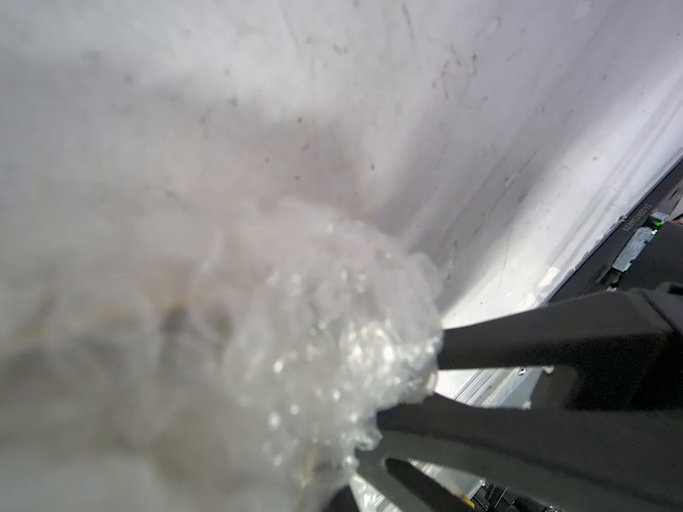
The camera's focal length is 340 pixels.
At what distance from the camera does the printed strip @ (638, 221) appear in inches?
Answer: 12.4
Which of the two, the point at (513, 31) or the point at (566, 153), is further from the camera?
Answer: point at (566, 153)
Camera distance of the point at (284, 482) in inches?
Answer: 2.7
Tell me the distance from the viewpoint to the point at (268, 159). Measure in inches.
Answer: 2.2
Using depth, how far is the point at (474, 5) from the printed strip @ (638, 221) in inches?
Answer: 13.0
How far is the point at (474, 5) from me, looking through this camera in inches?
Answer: 2.7
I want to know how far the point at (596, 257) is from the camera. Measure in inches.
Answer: 11.6
